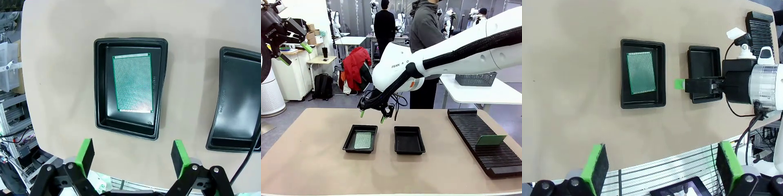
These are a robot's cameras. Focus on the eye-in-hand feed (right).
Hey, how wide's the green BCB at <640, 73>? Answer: Roughly 0.077 meters
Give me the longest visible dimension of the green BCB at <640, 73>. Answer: Roughly 0.117 meters
